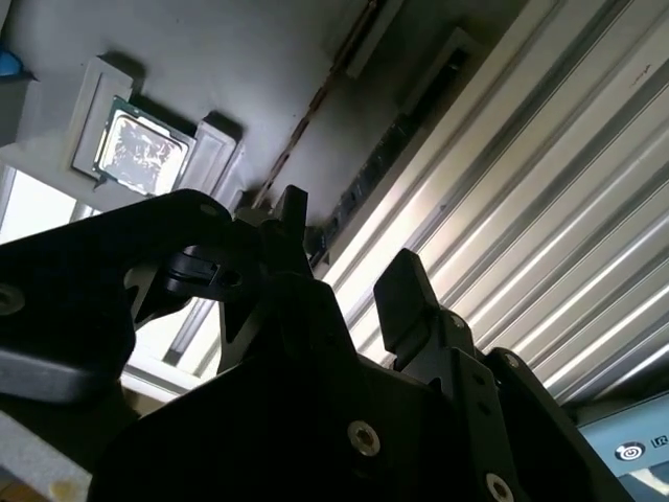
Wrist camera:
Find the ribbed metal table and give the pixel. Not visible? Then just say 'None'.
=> (544, 198)
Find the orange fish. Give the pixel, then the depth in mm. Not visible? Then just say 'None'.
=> None
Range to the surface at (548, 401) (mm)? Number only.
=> 97
